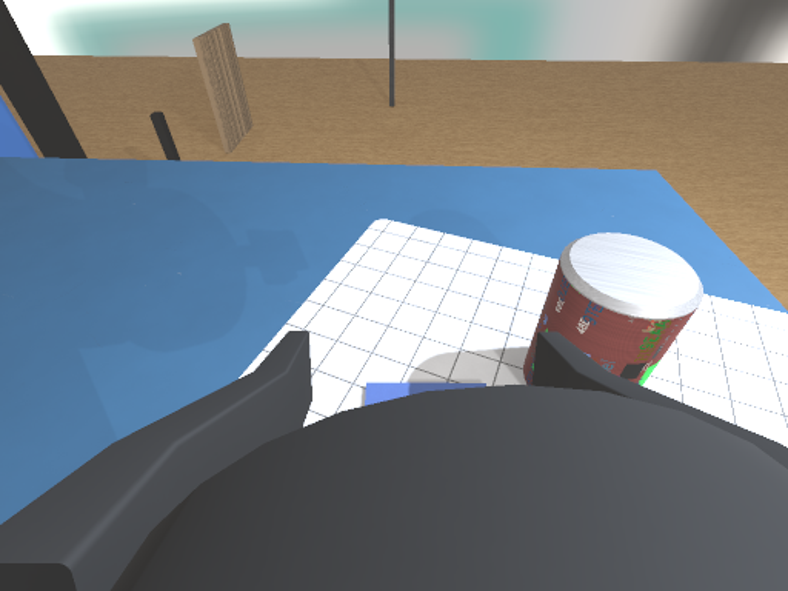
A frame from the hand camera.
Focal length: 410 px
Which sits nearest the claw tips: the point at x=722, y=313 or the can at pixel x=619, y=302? can at pixel x=619, y=302
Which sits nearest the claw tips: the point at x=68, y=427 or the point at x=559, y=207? point at x=68, y=427
